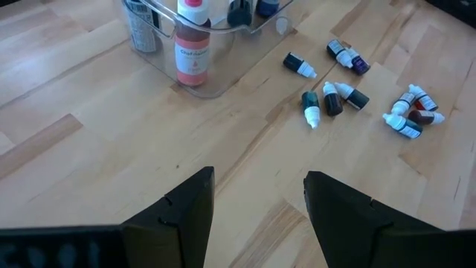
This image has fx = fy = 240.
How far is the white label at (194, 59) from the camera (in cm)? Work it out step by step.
Real span ~ 3.4 cm
Edges: (175, 58), (208, 61)
Span in the image = sqrt((208 - 175)**2 + (61 - 58)**2) = 33 px
Distance from the camera = focal length * real span / span in the image = 240 * 3.4 / 33 = 24.7 cm
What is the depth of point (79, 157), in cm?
22.8
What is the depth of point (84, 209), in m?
0.21
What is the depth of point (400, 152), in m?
0.30
